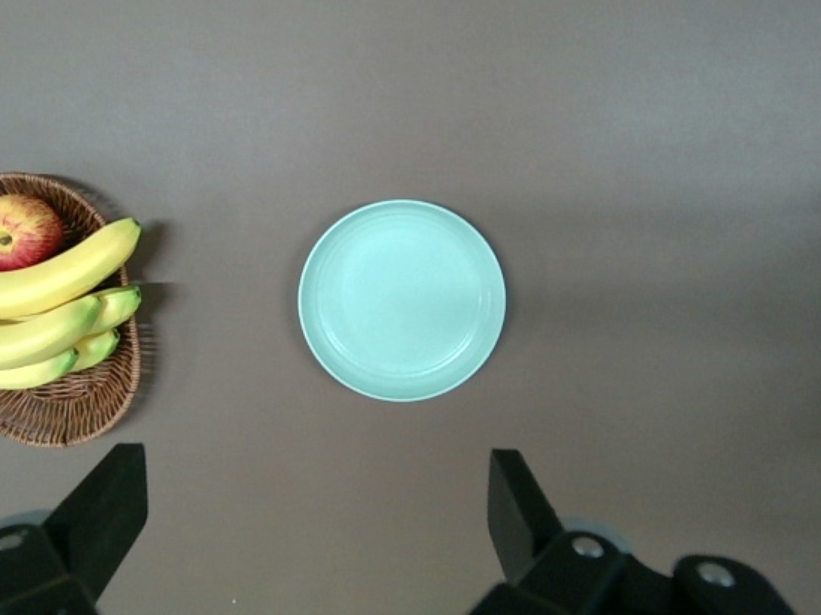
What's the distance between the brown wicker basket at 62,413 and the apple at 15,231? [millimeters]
206 millimeters
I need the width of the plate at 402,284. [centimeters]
19.8 centimeters
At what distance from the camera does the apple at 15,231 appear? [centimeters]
51.9 centimeters
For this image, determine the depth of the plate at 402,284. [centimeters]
57.6 centimeters
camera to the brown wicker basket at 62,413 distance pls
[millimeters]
606 millimeters
